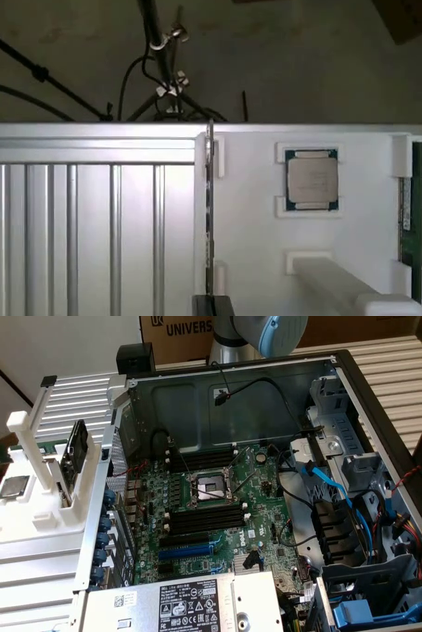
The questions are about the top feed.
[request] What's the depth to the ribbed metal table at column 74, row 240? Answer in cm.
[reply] 32.0 centimetres
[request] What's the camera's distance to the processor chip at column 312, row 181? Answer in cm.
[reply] 31.6 centimetres
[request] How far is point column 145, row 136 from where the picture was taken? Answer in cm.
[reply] 32.8 centimetres
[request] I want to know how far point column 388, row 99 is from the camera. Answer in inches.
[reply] 48.3 inches
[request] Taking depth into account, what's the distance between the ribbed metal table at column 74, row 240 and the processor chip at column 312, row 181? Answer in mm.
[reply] 216 millimetres
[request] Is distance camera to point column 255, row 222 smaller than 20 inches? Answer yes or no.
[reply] yes
